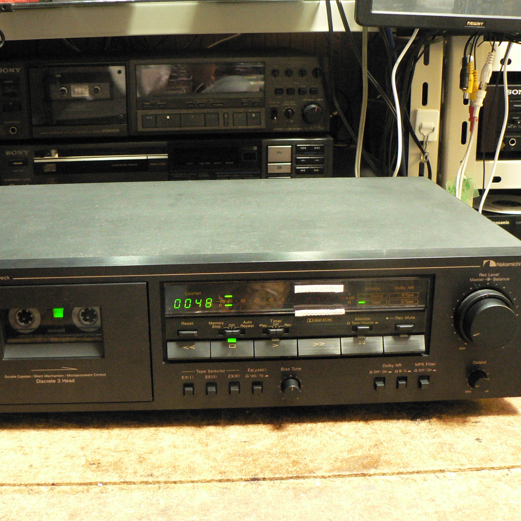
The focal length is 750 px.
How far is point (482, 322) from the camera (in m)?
0.477
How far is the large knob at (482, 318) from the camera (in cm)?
48.6
